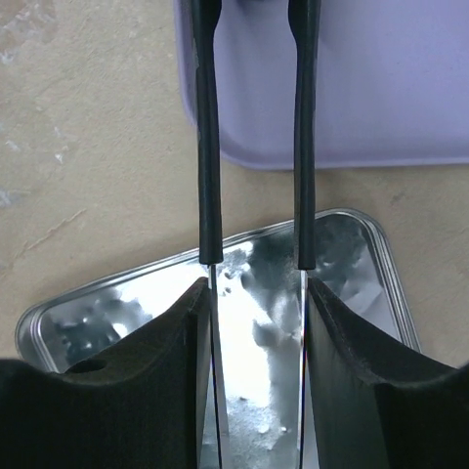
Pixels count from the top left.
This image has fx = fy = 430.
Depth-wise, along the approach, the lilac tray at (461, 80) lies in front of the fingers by 0.088 m.
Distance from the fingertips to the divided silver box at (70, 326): 0.117 m.
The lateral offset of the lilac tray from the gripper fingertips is 0.088 m right.
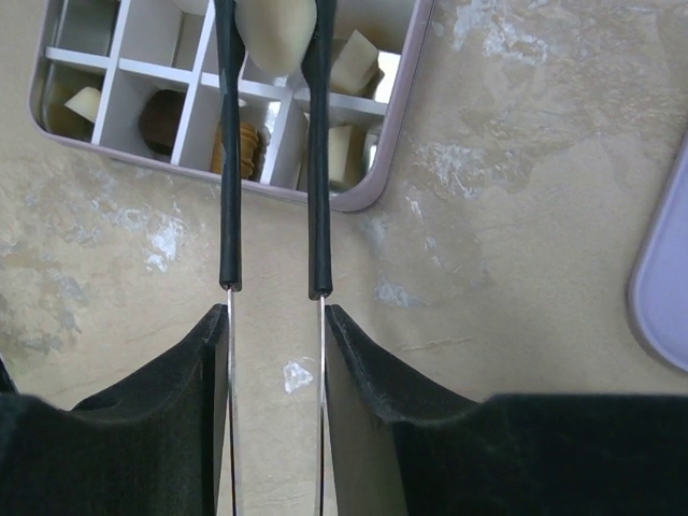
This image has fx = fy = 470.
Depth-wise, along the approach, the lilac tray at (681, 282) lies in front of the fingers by 0.041 m.
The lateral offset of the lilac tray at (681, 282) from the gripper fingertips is 0.179 m right.
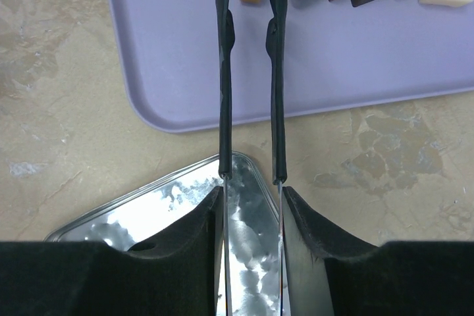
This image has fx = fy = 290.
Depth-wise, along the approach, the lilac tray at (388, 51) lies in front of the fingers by 0.133 m.
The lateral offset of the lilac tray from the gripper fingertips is 0.108 m right.
